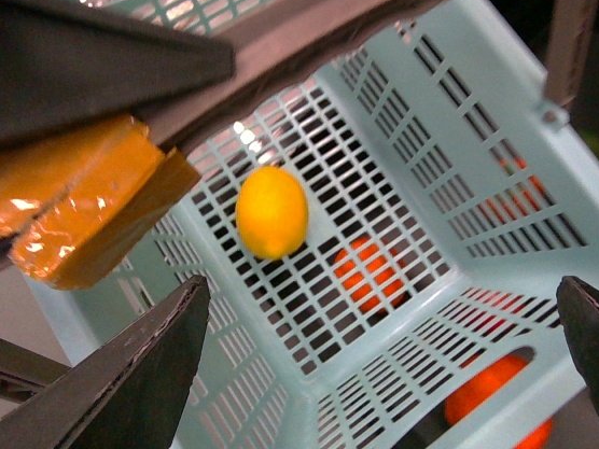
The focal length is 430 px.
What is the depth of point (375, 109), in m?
0.398
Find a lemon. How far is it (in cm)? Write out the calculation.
Position in the image: (272, 201)
Opposite edges: (272, 166), (272, 258)
Span in pixels = 258 − 166 = 92 px
Real span ≈ 8.4 cm
Distance from the camera = focal length × real span / span in pixels = 430 × 8.4 / 92 = 39.3 cm
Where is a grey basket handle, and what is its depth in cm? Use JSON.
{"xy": [283, 40], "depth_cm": 12.3}
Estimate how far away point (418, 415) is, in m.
0.277
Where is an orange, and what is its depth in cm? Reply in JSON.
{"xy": [391, 284], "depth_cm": 41.9}
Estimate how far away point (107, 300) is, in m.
0.226
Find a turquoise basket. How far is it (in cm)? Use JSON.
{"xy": [420, 146], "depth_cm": 36.7}
